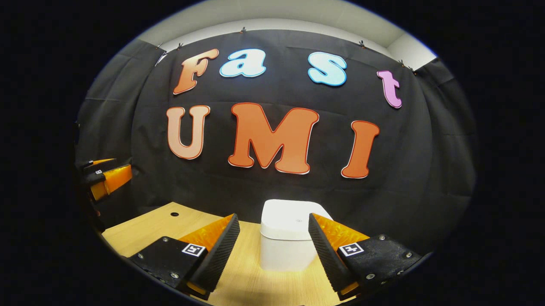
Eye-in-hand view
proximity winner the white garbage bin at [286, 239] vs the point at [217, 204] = white garbage bin at [286, 239]
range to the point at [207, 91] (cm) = 53.2
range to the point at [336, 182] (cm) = 56.3
